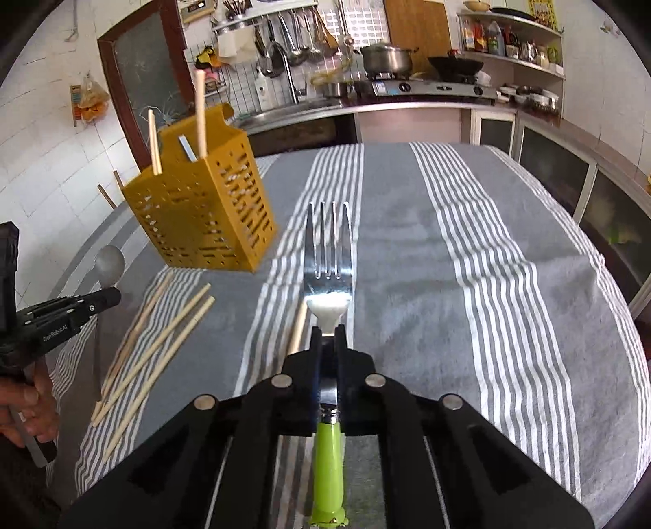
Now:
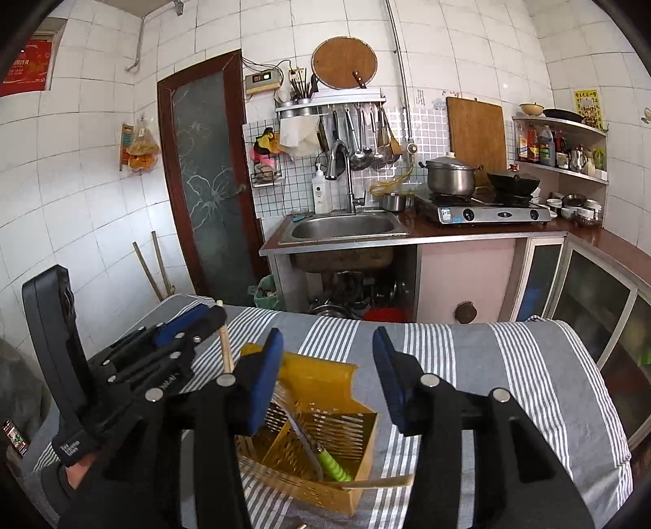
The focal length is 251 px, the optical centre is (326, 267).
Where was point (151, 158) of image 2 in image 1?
[102, 105]
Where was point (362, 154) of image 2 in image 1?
[299, 51]
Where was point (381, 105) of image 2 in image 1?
[314, 8]
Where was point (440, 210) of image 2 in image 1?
[375, 85]
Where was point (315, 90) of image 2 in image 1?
[249, 5]
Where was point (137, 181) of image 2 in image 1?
[92, 130]
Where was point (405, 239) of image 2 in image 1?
[340, 110]
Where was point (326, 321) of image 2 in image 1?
hidden
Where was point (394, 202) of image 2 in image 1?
[335, 89]
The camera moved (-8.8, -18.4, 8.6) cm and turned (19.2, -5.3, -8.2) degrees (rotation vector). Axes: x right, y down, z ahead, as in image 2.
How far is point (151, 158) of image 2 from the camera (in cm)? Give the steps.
Same point in image 1: (102, 105)
Lens distortion: too large to triangulate
Depth by eye ~ 126.2 cm
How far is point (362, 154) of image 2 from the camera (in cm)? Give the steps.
Same point in image 1: (299, 51)
Lens distortion: too large to triangulate
Depth by eye ~ 120.0 cm
